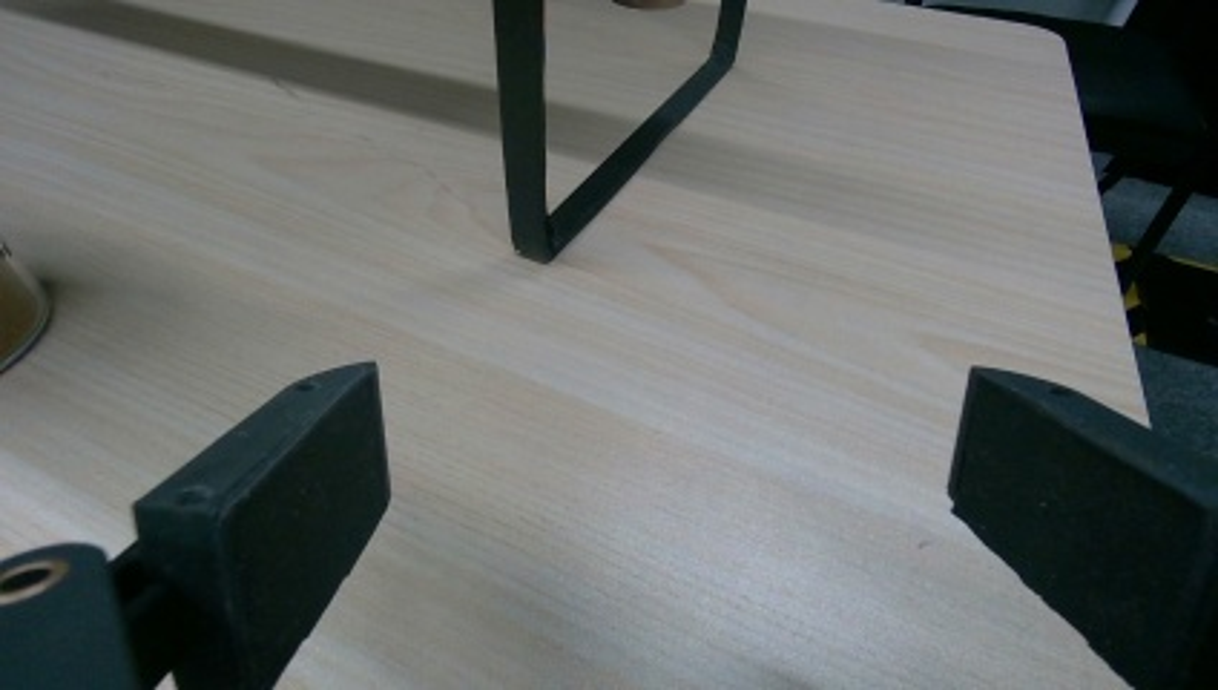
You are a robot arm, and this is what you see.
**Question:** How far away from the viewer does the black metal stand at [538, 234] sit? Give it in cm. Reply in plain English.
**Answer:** The depth of the black metal stand at [538, 234] is 13.0cm.

